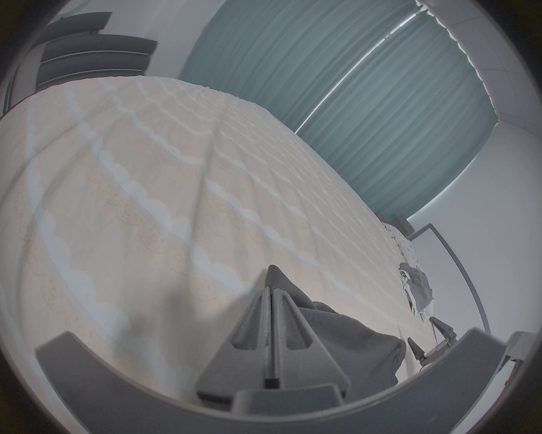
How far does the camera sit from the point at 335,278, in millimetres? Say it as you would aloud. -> Two hundred millimetres.
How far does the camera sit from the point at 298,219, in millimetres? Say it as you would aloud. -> Two hundred thirty millimetres.
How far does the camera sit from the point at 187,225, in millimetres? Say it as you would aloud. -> One hundred eight millimetres.
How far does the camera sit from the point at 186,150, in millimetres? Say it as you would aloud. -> One hundred fifty-six millimetres.
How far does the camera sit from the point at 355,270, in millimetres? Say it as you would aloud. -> Two hundred fifty-five millimetres.
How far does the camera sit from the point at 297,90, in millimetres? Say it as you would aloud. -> One thousand one hundred thirteen millimetres.
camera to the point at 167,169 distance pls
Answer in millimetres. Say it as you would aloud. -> One hundred twenty-four millimetres.
